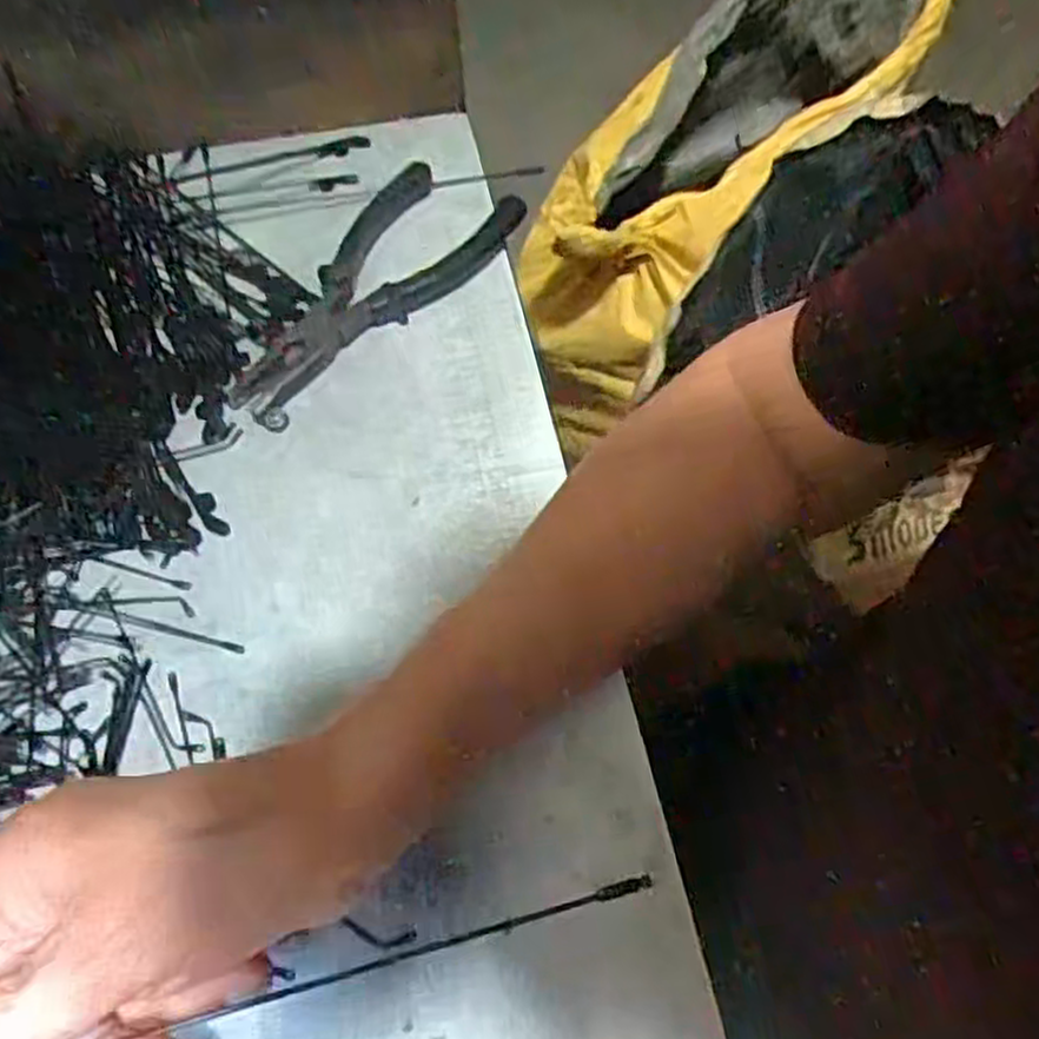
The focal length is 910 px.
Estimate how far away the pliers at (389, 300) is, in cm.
46.0
